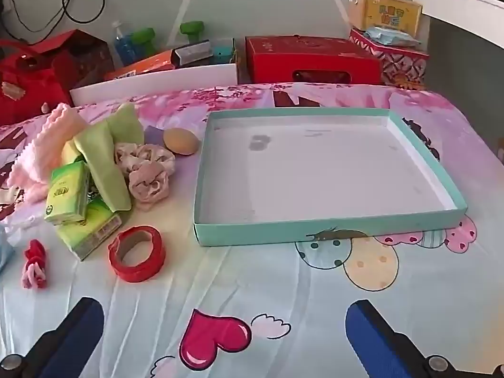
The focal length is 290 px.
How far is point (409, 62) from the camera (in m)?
0.614
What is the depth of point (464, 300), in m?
0.191
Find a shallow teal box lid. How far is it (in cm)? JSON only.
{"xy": [281, 174], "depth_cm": 33.8}
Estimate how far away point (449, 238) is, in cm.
24.0
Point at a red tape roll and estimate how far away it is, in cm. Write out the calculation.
Pixel: (139, 273)
Opposite edges: (111, 266), (163, 242)
Apparent span = sqrt((163 - 111)^2 + (266 - 242)^2) = 57 px
Actual span: about 5.3 cm
Distance from the camera = focal length * actual span / apparent span = 290 * 5.3 / 57 = 27.0 cm
